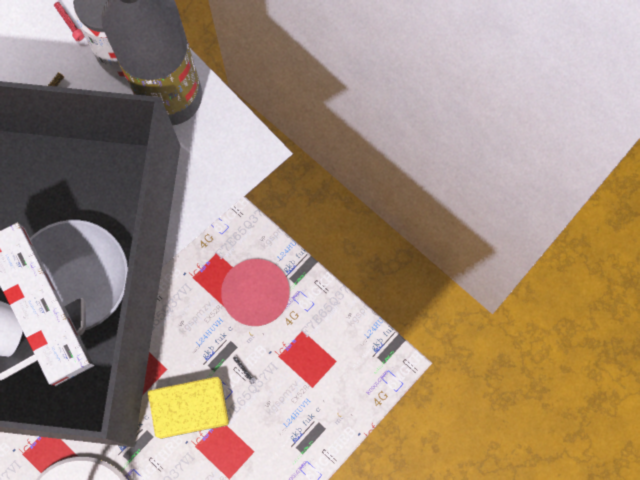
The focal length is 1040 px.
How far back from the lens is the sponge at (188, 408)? 1.28 m
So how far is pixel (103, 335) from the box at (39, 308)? 0.15 m
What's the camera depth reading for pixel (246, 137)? 1.40 m
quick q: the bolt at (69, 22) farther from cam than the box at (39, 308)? yes
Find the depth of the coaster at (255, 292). 1.34 m
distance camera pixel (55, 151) 1.39 m
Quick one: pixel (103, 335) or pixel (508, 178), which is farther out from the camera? pixel (508, 178)
